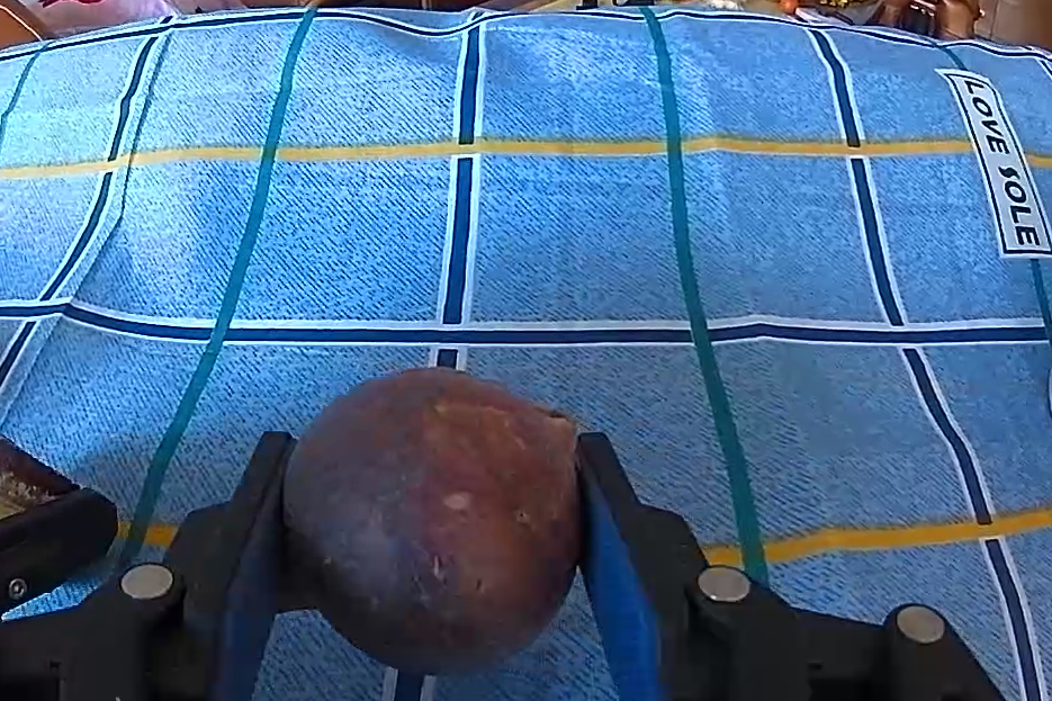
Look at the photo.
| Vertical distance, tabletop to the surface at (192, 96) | 3.9 centimetres |
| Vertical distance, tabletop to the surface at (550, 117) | 2.9 centimetres |
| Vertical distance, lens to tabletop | 14.8 centimetres |
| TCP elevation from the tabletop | 3.9 centimetres |
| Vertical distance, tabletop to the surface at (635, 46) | 4.7 centimetres |
